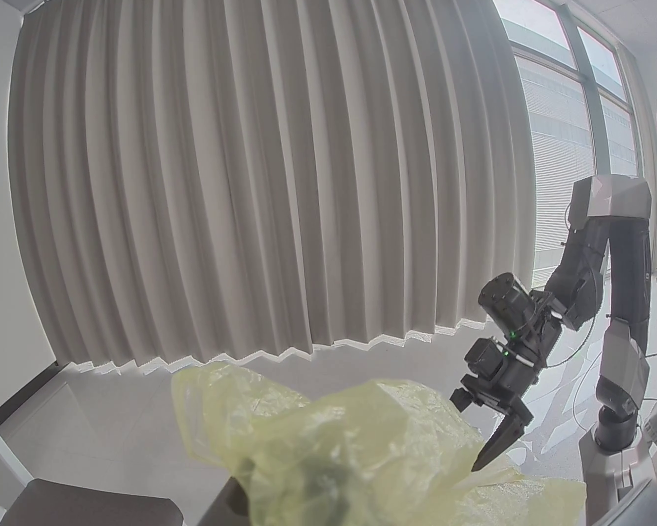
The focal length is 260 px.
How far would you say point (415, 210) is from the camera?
140.1cm

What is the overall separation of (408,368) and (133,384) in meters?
1.582

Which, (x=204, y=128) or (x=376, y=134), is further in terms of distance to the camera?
(x=376, y=134)

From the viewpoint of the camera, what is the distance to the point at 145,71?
3.241 feet

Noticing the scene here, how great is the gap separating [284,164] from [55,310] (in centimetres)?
179.3

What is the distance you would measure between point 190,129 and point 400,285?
1.397 metres

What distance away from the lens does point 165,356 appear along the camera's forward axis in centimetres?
130.2

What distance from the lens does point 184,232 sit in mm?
1219

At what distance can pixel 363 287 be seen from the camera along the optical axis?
1.424 m

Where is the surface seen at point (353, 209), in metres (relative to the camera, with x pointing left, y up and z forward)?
(-0.132, 0.282, 1.344)

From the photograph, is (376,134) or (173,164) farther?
(376,134)

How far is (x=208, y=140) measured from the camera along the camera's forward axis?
1.159 metres

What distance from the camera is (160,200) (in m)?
1.153

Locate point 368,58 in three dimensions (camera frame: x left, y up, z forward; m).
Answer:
(-0.251, 1.107, 1.196)

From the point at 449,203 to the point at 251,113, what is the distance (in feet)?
3.816

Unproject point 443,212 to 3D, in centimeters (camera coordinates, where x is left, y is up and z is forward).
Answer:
(-66.0, 29.2, 142.6)

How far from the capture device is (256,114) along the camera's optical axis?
3.849 ft

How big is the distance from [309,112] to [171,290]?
4.031 feet

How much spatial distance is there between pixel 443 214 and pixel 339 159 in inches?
26.15

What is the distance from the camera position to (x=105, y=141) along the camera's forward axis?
1046 millimetres
